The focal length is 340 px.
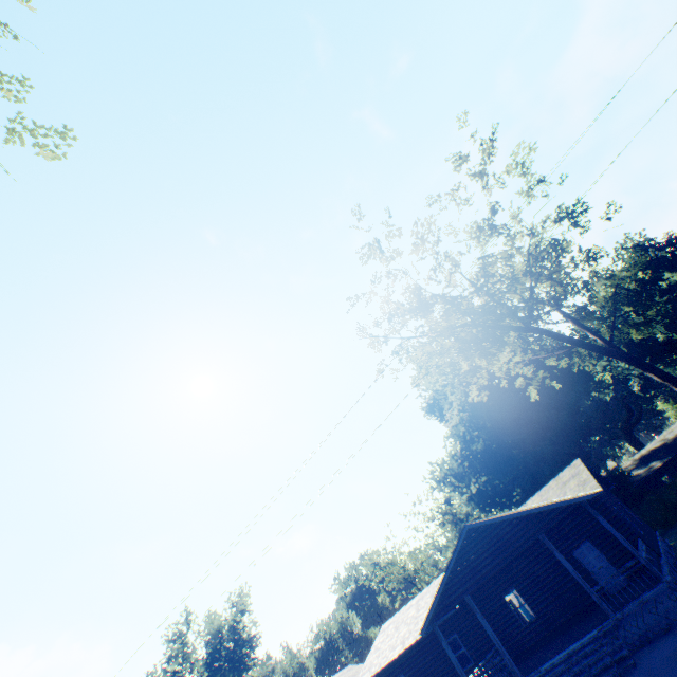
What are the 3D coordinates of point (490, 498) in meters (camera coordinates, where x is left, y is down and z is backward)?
(-18.48, 19.51, -41.22)

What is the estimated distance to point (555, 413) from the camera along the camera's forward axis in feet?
137

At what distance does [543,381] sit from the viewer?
4278 centimetres

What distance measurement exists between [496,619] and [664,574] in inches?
400

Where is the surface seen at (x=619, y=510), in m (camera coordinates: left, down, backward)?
(-17.00, 10.40, -20.48)

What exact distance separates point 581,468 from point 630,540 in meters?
4.94

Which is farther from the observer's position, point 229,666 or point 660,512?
point 229,666

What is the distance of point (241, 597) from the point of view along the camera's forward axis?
252 ft

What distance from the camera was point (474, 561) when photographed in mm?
17312

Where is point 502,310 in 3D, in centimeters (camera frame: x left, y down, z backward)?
(-802, -137, -1650)

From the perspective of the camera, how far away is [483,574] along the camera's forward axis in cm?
1689

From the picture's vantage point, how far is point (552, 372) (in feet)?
146

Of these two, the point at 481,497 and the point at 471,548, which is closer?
the point at 471,548

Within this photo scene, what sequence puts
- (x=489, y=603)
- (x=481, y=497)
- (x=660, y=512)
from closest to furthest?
(x=489, y=603) < (x=660, y=512) < (x=481, y=497)

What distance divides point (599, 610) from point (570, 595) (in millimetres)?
1431

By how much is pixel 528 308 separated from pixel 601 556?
46.5 feet

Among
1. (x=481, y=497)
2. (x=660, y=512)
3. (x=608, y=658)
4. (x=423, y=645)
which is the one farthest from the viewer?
(x=481, y=497)

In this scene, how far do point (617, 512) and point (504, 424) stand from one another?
18.1 metres

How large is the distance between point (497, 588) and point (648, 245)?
60866 millimetres

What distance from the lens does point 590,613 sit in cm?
1709

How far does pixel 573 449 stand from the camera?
1451 inches

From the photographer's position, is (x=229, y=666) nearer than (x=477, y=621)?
No

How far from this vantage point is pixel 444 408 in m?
41.9
